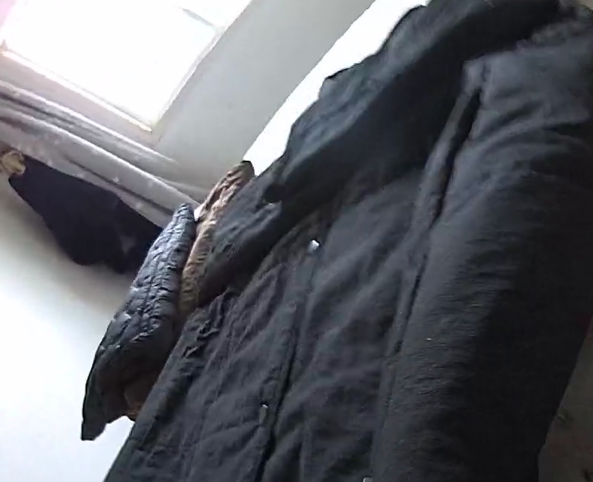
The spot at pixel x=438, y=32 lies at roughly 33.4 centimeters from the camera.
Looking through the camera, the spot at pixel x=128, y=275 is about 221.5 centimeters away.
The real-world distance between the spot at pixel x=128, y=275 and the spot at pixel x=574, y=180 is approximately 229.3 centimeters.
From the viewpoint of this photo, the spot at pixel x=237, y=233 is 58.0 centimeters away.
